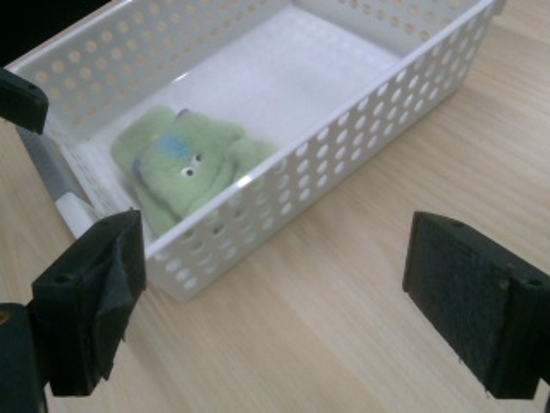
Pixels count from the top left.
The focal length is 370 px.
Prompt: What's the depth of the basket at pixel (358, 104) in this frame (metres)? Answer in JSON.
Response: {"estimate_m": 0.199}

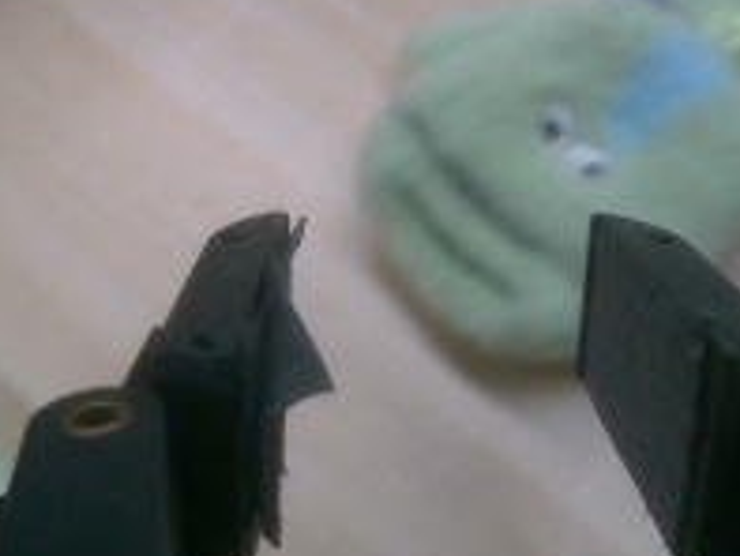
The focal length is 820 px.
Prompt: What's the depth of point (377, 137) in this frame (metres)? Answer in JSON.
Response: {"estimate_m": 0.160}

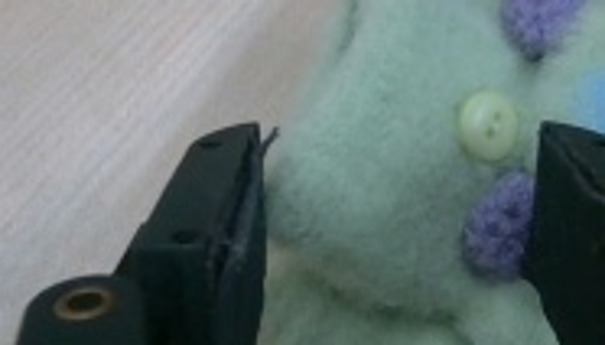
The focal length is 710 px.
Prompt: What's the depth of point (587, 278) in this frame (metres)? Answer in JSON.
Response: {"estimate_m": 0.079}

